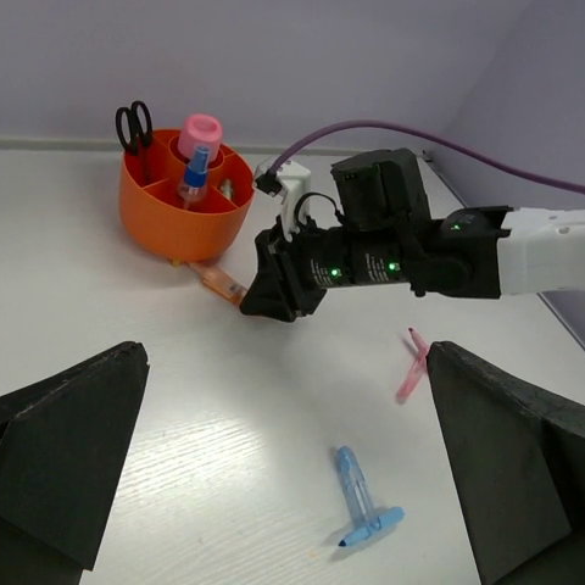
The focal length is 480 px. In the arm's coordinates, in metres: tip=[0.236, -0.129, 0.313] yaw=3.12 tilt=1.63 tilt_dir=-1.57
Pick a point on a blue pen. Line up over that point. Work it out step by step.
Blue pen: at (367, 523)
Where the gripper would land: (155, 576)
Error right in the picture ≈ 0.180 m
Error up in the picture ≈ 0.054 m
Picture right, in the arm's axes = (cos(yaw), sin(yaw)) = (cos(3.12), sin(3.12)) = (-1.000, 0.022)
Picture up, in the arm's axes = (-sin(yaw), cos(yaw)) = (-0.022, -1.000)
Move = error right · picture right + error up · picture up = 0.180 · (-1.000, 0.022) + 0.054 · (-0.022, -1.000) = (-0.181, -0.050) m
Goal = tip + move = (0.236, -0.129) + (-0.181, -0.050) = (0.055, -0.179) m
Distance to move = √((-0.181)² + (-0.050)²) = 0.188 m
Lined up already (within 0.02 m)? 0.188 ≥ 0.02, so no
